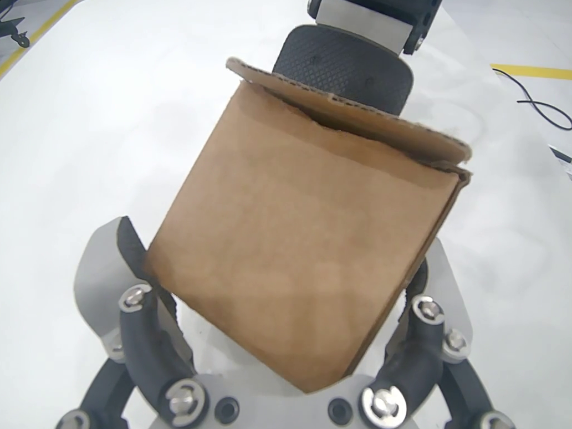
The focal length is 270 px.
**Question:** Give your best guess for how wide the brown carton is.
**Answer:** That'd be about 8.4 cm.

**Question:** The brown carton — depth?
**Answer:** Looks like 8.9 cm.

